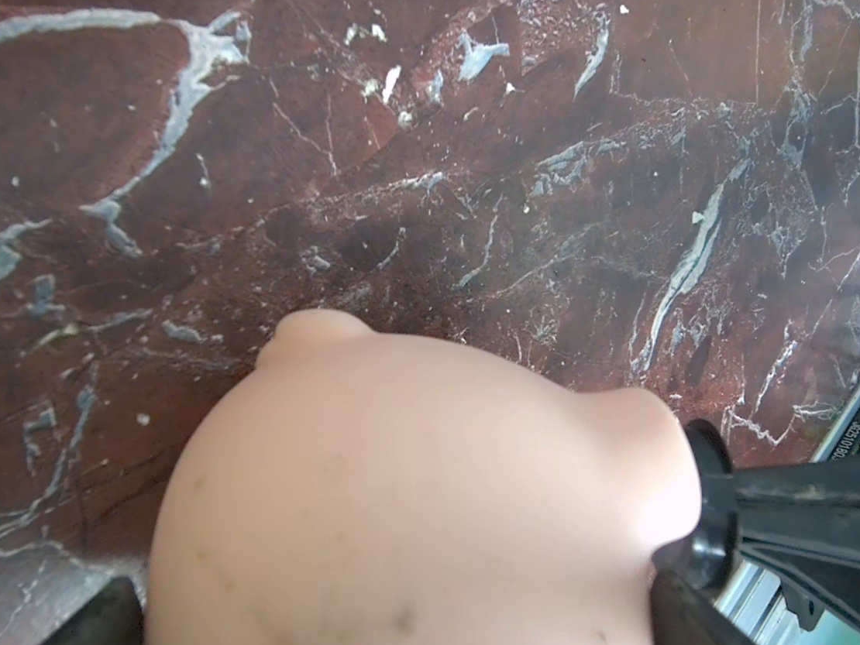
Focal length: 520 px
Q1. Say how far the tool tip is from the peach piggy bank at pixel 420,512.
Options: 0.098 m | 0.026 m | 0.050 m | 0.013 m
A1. 0.026 m

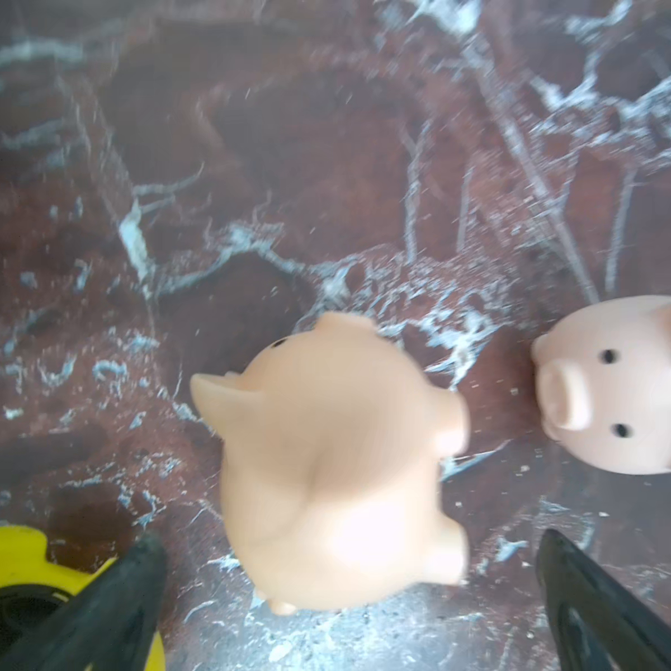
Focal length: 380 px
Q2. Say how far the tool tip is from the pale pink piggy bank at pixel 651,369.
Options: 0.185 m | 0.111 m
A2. 0.185 m

